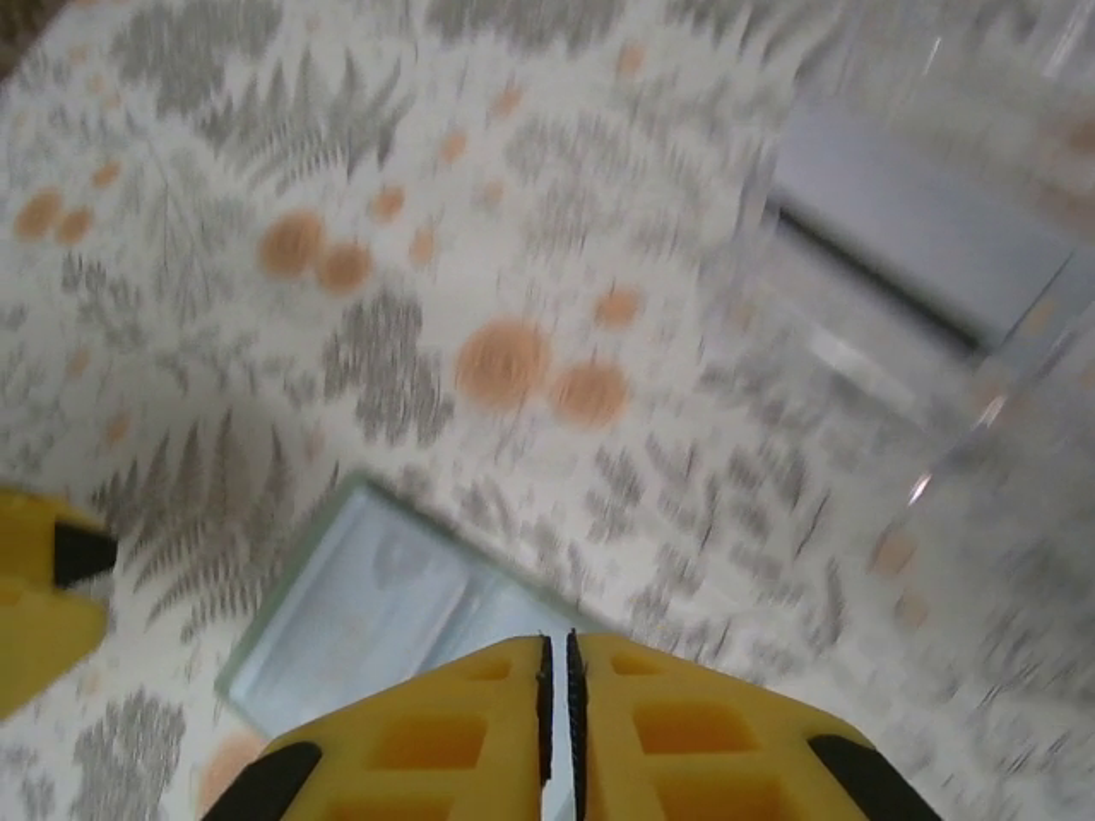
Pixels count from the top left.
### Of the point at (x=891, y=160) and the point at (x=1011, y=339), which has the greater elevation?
The point at (x=891, y=160).

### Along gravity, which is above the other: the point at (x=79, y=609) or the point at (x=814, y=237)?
The point at (x=79, y=609).

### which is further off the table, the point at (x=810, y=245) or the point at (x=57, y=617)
The point at (x=57, y=617).

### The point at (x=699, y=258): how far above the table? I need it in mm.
~0 mm.

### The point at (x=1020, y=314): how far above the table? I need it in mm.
~51 mm.

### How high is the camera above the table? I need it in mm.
~239 mm.

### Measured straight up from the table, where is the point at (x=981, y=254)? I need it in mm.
~61 mm.

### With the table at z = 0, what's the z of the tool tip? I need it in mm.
~144 mm.

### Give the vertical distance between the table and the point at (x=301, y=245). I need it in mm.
~0 mm.

